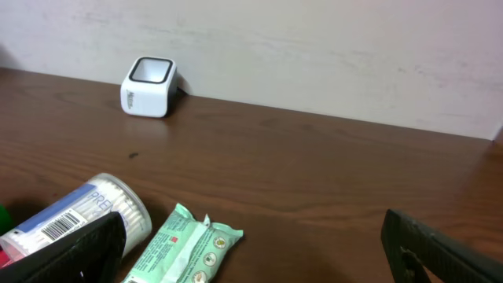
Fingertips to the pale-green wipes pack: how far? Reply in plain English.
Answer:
0.164 m in a straight line.
